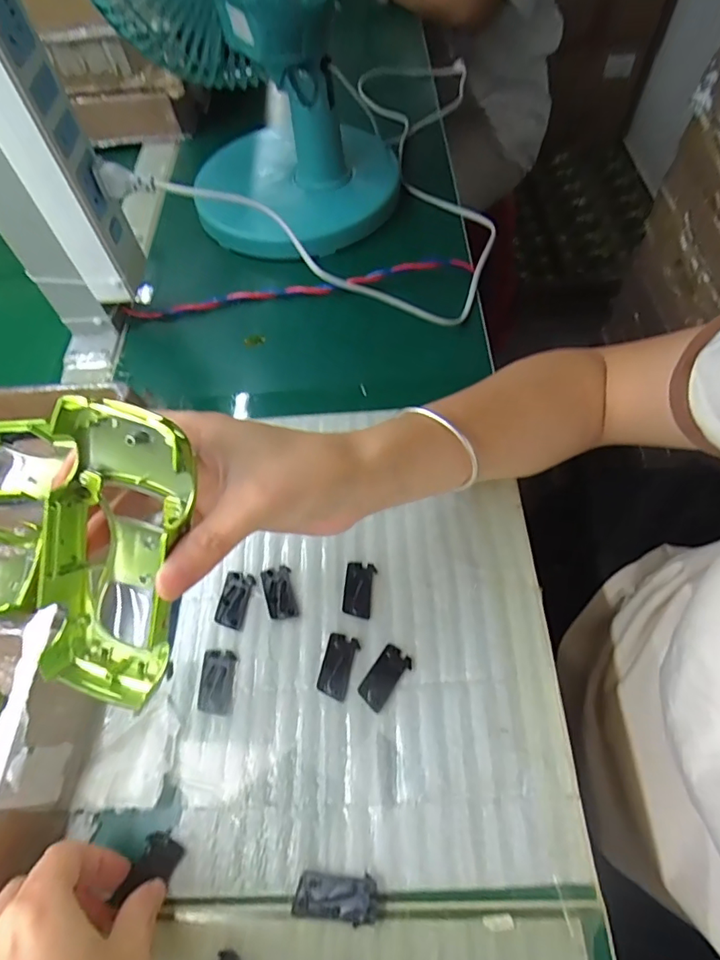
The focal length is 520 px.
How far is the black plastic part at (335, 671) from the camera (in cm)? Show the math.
Opposite edges: (346, 636), (329, 697)
Physical size ≈ 3.5 cm
Apparent size = √((346 − 329)² + (697 − 636)²) = 63 px
Depth = focal length × physical size / apparent size = 520 × 3.5 / 63 = 28.9 cm
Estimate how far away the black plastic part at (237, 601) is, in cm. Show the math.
Opposite edges: (242, 573), (226, 628)
Physical size ≈ 3.4 cm
Apparent size = √((242 − 226)² + (628 − 573)²) = 57 px
Depth = focal length × physical size / apparent size = 520 × 3.4 / 57 = 31.0 cm
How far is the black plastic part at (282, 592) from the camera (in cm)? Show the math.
Opposite edges: (274, 567), (285, 620)
Physical size ≈ 3.2 cm
Apparent size = √((285 − 274)² + (620 − 567)²) = 54 px
Depth = focal length × physical size / apparent size = 520 × 3.2 / 54 = 30.8 cm
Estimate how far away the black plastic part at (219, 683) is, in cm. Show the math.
Opposite edges: (220, 650), (213, 714)
Physical size ≈ 3.6 cm
Apparent size = √((220 − 213)² + (714 − 650)²) = 64 px
Depth = focal length × physical size / apparent size = 520 × 3.6 / 64 = 29.2 cm
